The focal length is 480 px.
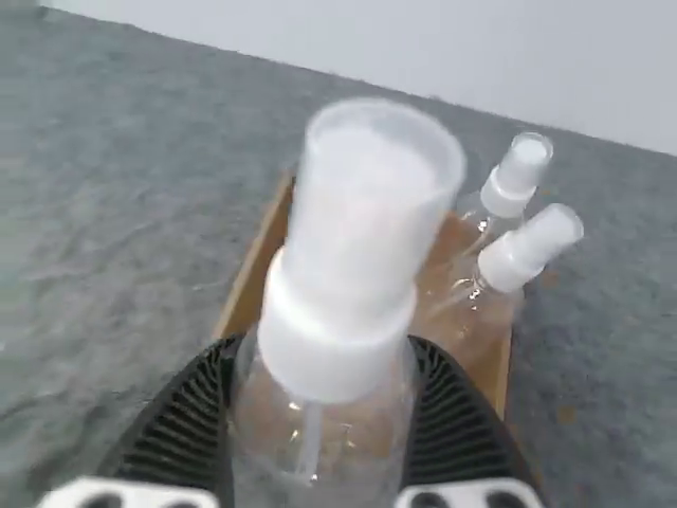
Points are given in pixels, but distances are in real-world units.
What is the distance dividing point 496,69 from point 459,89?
0.140ft

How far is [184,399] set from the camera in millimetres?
98

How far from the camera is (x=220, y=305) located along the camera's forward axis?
12.51 inches

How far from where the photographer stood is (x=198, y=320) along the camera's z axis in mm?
309

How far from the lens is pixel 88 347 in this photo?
0.972ft

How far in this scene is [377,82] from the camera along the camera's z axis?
0.526 meters

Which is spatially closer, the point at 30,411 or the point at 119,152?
the point at 30,411

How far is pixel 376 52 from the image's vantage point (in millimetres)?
502

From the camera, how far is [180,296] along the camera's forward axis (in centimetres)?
31.8

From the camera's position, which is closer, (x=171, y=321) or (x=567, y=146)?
(x=171, y=321)

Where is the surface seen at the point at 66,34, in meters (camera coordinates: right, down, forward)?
(-0.309, -0.242, 0.522)

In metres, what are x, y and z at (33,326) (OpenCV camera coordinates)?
(-0.198, 0.045, 0.301)

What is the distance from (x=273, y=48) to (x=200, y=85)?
95mm

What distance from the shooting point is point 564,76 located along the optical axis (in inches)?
18.66

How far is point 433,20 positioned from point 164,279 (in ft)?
1.145

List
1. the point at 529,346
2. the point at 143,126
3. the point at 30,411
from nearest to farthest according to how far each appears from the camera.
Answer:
the point at 30,411
the point at 529,346
the point at 143,126

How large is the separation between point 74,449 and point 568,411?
0.313 meters
